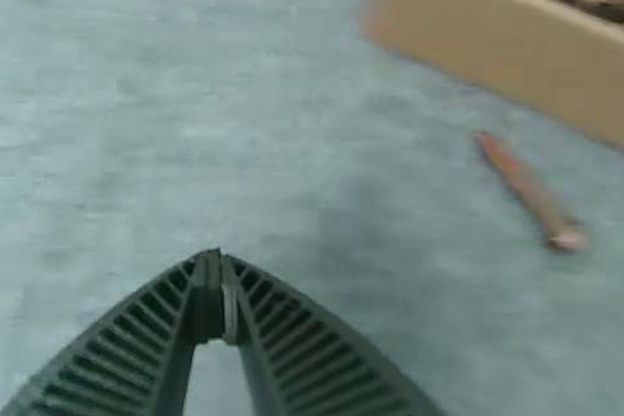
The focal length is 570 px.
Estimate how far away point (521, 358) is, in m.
0.268
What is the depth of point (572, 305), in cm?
28.1
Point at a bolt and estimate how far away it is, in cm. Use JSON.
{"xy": [526, 192], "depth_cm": 30.0}
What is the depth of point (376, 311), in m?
0.268
